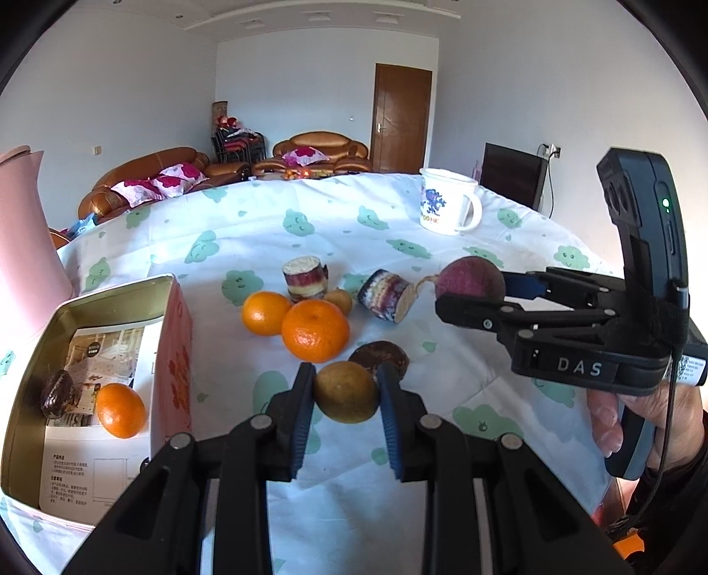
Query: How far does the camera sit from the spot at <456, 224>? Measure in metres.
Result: 0.400 m.
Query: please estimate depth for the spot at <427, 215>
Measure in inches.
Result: 16.2 in.
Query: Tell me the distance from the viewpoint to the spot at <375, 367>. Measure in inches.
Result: 6.3 in.
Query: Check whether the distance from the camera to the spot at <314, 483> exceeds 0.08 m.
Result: Yes.
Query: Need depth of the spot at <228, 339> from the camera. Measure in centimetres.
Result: 20.2 cm.
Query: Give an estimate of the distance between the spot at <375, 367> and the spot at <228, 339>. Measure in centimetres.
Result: 12.0 cm.
